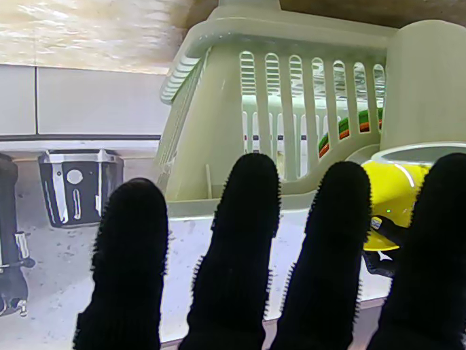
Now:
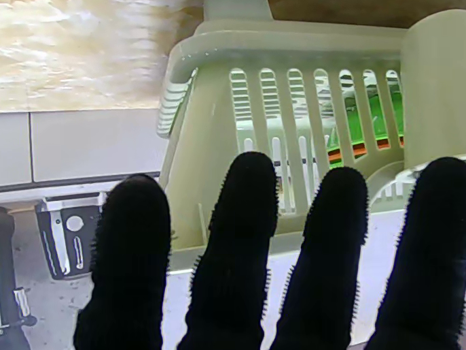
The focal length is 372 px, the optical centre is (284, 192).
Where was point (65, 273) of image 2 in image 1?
[63, 222]
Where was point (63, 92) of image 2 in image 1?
[72, 50]
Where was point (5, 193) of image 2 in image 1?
[9, 142]
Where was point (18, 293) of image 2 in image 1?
[18, 237]
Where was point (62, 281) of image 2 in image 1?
[61, 229]
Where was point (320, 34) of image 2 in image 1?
[321, 27]
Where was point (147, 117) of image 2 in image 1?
[150, 82]
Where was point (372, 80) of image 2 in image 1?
[361, 70]
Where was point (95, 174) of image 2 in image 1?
[97, 132]
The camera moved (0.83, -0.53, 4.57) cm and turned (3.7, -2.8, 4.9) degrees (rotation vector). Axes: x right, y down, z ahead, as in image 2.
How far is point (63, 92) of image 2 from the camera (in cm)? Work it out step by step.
Same point in image 1: (72, 50)
Lens distortion: small
Without the rotation = (72, 50) rotated by (-3.7, 2.8, -4.9) degrees = (90, 97)
Shift in x = 90 - 63 = 27 px
Pixels from centre = 90 - 284 = -194 px
Depth = (focal length * move right - pixels from centre * move ahead) / shift = (372 * 0.83 - (-194) * 4.57) / 27 = (308.76 - (-886.58)) / 27 = 1195.34 / 27 = 44.3 cm
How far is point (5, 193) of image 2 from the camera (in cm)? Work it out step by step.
Same point in image 1: (9, 142)
Lens distortion: small
Without the rotation = (9, 142) rotated by (-3.7, 2.8, -4.9) degrees = (35, 189)
Shift in x = 35 - 5 = 30 px
Pixels from centre = 35 - 284 = -249 px
Depth = (focal length * move right - pixels from centre * move ahead) / shift = (372 * 0.83 - (-249) * 4.57) / 30 = (308.76 - (-1137.93)) / 30 = 1446.69 / 30 = 48.2 cm
